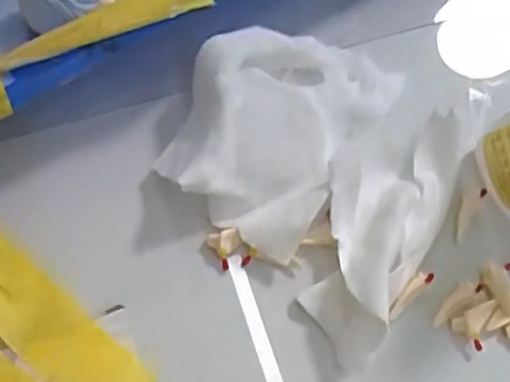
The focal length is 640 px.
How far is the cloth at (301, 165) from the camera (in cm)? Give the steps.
Edges: (180, 127), (430, 248)
True size ≈ 7.8 cm
Size in pixels = √((430 − 180)² + (248 − 127)²) = 278 px
Depth = focal length × true size / size in pixels = 640 × 7.8 / 278 = 18.0 cm
